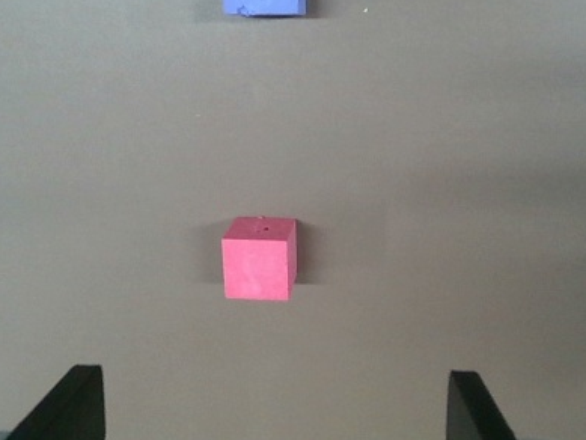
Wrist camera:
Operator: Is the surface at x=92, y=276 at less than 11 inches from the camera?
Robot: no
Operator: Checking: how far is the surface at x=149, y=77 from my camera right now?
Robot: 54.5 centimetres
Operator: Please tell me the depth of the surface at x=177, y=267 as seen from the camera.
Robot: 60.7 centimetres
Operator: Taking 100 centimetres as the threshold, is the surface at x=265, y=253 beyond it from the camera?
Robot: no
